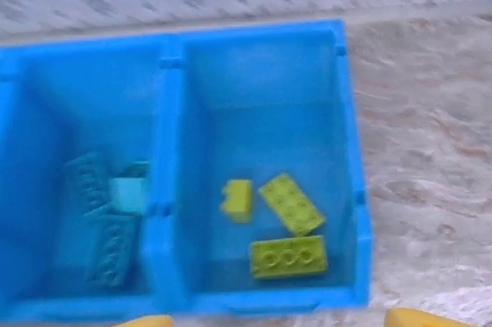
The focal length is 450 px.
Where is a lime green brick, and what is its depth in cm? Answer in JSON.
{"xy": [286, 257], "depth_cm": 39.8}
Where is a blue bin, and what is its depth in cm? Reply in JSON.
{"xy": [258, 105], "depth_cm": 48.8}
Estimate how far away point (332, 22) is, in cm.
39.7
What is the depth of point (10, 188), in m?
0.382
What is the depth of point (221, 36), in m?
0.399
